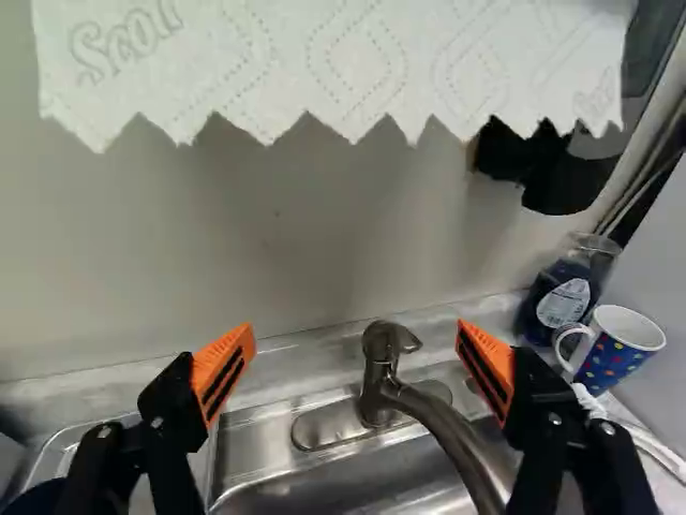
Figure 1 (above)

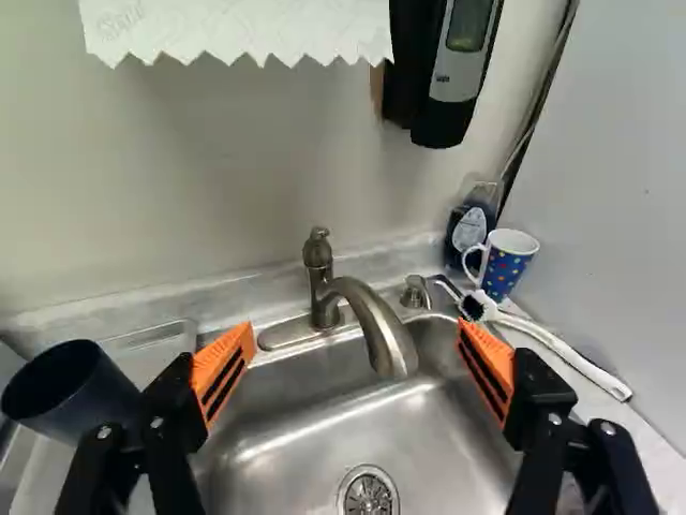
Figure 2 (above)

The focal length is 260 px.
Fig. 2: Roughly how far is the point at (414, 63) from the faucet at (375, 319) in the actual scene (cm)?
32.4 centimetres
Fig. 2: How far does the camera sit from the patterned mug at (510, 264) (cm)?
47.8 centimetres
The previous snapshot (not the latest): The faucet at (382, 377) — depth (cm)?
31.6 centimetres
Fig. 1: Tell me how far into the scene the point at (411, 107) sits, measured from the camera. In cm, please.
8.3 centimetres
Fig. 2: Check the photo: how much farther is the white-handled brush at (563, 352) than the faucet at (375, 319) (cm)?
17.5 centimetres
